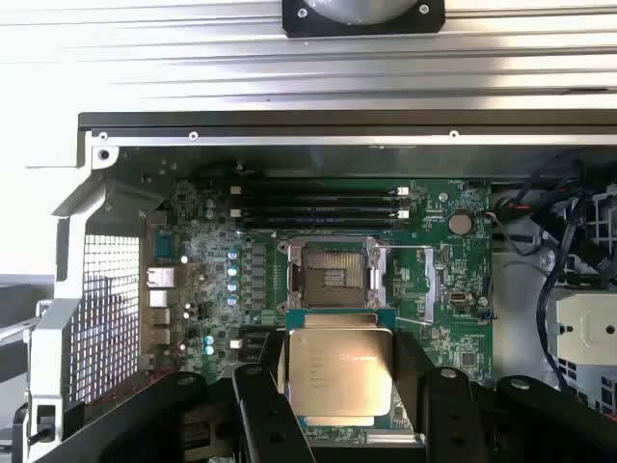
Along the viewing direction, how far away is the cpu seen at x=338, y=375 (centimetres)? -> About 13.5 centimetres
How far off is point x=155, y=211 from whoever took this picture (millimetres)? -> About 327 millimetres
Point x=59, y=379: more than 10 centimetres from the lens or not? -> Yes
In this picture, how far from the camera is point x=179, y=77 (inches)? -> About 15.1 inches
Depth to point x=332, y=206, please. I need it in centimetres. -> About 34.6 centimetres
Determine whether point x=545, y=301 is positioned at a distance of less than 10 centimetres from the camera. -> No
